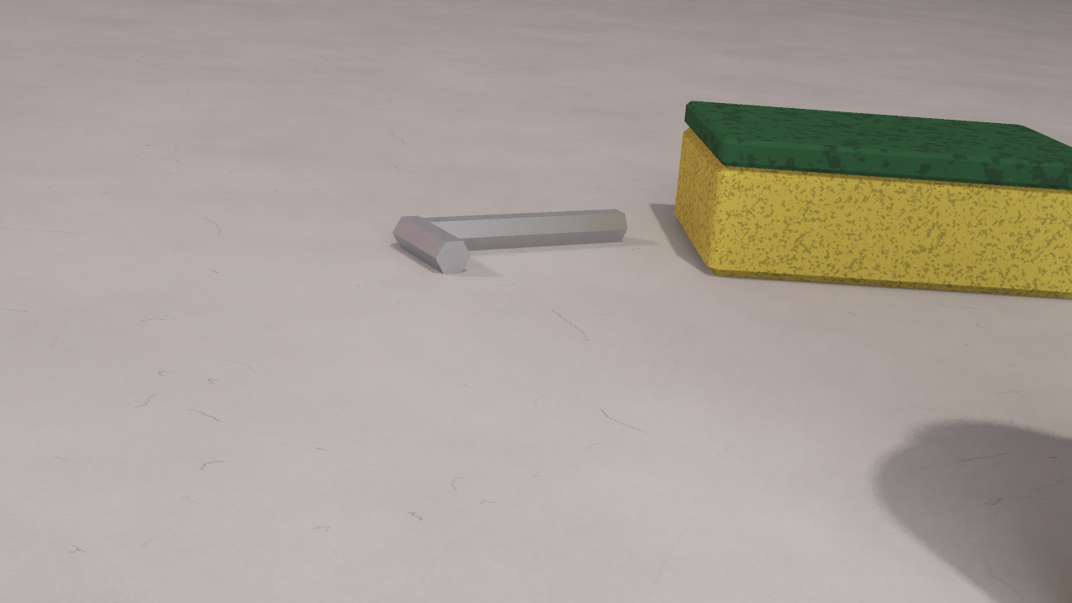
Relative to the camera, the hex key at column 502, row 234 sits at a depth of 0.322 m.
Seen from the camera, the sponge at column 876, row 199 lies at a depth of 0.312 m.
Relative to the spot at pixel column 859, row 449, the spot at pixel column 918, row 273 is further back by 0.095 m.
For the spot at pixel column 353, row 44 versus the spot at pixel column 726, row 425, closer to the camera is the spot at pixel column 726, row 425.
In camera coordinates, the spot at pixel column 1064, row 285 has a depth of 0.319 m.
Of the spot at pixel column 731, row 146 and the spot at pixel column 393, row 501, the more distant from the viewpoint is the spot at pixel column 731, row 146.
From the spot at pixel column 859, row 449 to the hex key at column 502, row 234 it is 0.122 m.
